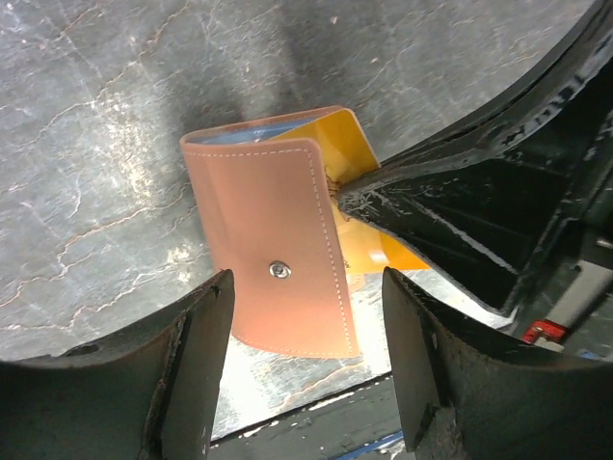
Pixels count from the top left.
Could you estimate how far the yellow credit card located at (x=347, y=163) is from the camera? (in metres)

Approximately 0.152 m.

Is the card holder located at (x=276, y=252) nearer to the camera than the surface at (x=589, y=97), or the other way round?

Closer: the surface at (x=589, y=97)

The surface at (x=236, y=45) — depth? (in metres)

0.163 m or so.

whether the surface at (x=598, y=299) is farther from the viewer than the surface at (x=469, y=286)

nope

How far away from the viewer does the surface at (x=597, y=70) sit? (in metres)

Estimated at 0.071 m.

